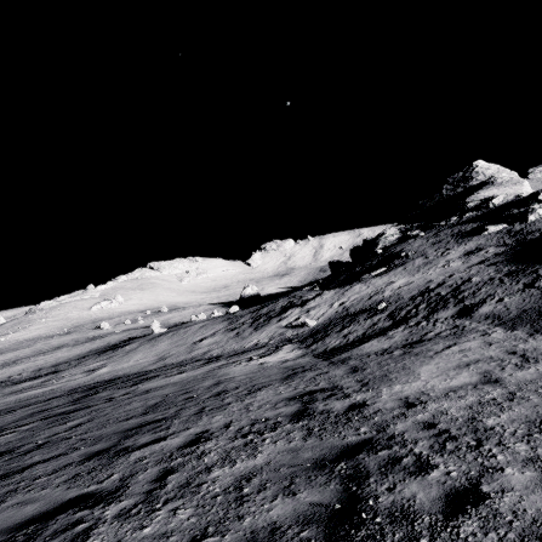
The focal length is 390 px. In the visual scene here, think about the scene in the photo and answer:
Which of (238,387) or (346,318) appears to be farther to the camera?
(346,318)

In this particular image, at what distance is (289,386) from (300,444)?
465cm

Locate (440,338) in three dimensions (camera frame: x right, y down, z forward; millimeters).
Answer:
(5998, 2480, 13562)

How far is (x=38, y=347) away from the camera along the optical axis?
6200 cm

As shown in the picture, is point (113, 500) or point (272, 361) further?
point (272, 361)

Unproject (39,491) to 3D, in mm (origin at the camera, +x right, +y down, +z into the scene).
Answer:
(-3753, 3594, 5879)

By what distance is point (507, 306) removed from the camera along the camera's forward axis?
1557 centimetres

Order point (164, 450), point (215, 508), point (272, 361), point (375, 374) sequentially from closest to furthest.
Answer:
point (215, 508), point (164, 450), point (375, 374), point (272, 361)

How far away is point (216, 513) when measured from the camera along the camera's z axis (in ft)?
13.6

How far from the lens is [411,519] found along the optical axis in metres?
3.35

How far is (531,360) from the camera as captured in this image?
9.17m

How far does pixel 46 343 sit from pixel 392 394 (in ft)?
238

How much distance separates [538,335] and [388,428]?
27.7ft

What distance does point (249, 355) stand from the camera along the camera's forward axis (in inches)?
780

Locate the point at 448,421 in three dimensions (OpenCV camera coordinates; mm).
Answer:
(2764, 2375, 5843)

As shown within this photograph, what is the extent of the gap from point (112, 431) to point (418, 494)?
7876 mm

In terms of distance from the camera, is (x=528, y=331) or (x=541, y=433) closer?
(x=541, y=433)

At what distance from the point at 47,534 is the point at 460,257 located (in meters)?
32.9

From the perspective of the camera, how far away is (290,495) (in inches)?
168

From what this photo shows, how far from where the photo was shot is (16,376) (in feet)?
114

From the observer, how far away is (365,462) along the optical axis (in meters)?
4.81

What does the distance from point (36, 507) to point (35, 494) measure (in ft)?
2.15

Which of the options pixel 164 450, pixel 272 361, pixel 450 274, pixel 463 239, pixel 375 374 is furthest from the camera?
pixel 463 239
